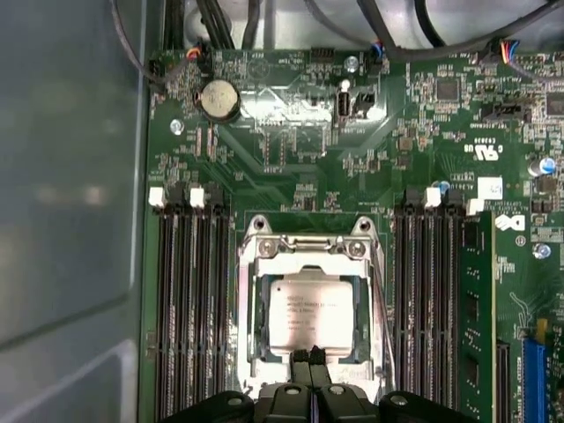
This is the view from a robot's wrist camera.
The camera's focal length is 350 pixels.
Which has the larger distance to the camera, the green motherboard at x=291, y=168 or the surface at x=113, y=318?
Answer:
The green motherboard at x=291, y=168.
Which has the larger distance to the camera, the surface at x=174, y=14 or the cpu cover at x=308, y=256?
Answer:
The surface at x=174, y=14.
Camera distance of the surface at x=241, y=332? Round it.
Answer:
Approx. 7 inches.
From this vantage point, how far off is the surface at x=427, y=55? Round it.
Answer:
Approx. 7 inches.
